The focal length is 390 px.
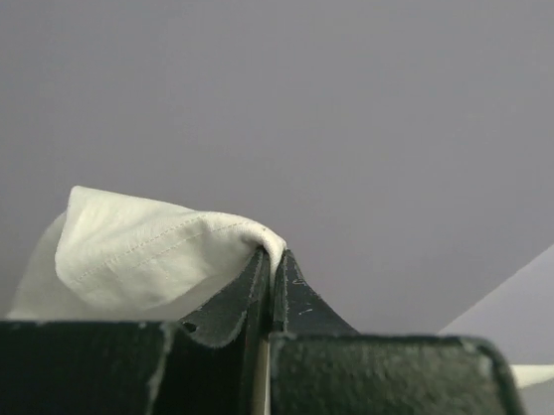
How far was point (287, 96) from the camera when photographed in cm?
34.0

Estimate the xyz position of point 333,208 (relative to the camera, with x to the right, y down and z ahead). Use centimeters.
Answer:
(6.8, 0.2, 46.2)

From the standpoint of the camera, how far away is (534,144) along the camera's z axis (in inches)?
20.62

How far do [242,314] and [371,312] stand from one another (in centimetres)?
66.1

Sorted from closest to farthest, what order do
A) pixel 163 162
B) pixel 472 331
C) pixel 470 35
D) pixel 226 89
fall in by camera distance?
pixel 226 89, pixel 163 162, pixel 470 35, pixel 472 331

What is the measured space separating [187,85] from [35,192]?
15.0 centimetres

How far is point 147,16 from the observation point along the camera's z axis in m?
0.267

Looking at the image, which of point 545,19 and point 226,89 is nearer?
point 226,89

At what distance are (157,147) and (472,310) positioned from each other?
834 millimetres

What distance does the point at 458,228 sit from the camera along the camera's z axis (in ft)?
1.993

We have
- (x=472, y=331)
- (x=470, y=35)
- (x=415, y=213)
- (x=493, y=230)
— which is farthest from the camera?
(x=472, y=331)

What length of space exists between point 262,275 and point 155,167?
252mm

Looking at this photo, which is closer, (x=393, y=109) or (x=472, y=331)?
(x=393, y=109)

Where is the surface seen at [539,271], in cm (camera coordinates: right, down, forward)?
(56.1, 13.7, 80.2)

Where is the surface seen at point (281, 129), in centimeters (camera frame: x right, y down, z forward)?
(0.5, -7.2, 36.0)

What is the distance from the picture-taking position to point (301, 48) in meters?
0.317

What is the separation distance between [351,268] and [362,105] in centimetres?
27.2

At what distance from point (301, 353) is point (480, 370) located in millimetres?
15

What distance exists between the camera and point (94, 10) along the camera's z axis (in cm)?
25.4

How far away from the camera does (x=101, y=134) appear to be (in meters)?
0.308

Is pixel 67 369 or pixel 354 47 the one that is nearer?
pixel 67 369

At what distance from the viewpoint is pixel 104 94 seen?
0.955 feet

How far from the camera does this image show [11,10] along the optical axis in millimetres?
237
